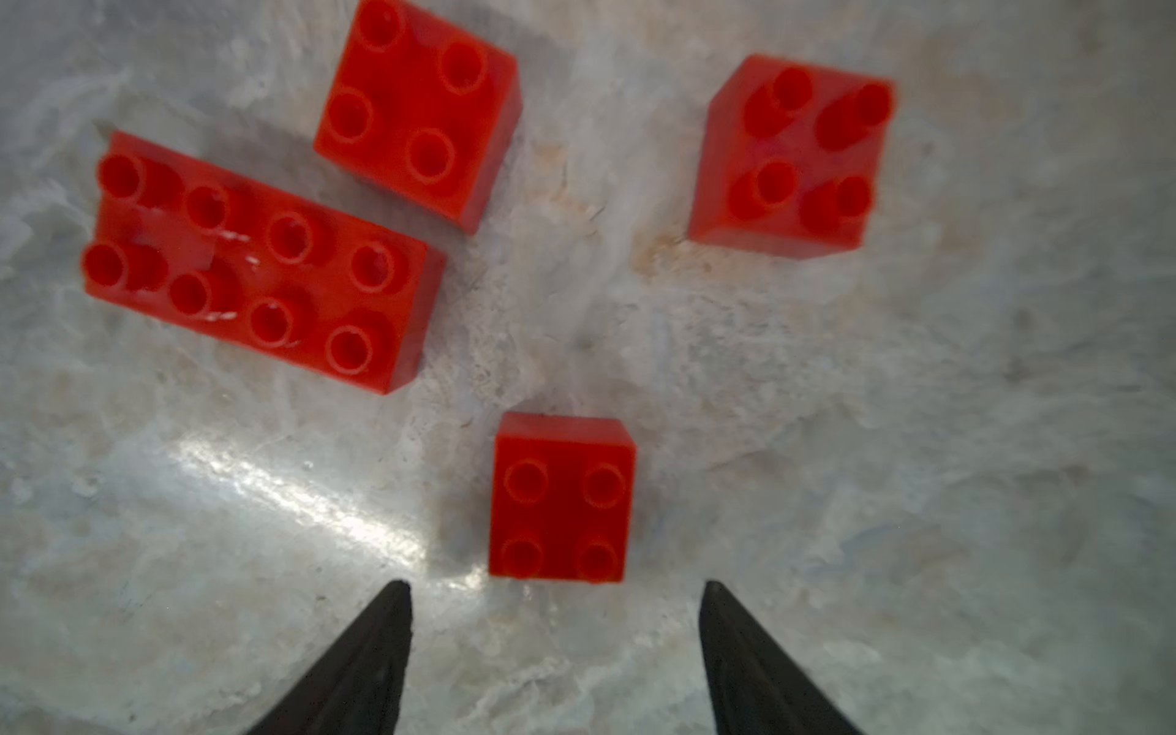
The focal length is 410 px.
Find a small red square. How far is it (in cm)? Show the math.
Position in the image: (562, 497)
Endpoints: (492, 494), (632, 504)
Size in the image = sqrt((632 - 492)**2 + (504 - 494)**2) = 140 px
Real size ~ 3.1 cm
Depth = focal length * real size / size in the image = 410 * 3.1 / 140 = 9.1 cm
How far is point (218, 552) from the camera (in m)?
0.112
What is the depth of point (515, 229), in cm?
10.4
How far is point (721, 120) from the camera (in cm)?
9.2
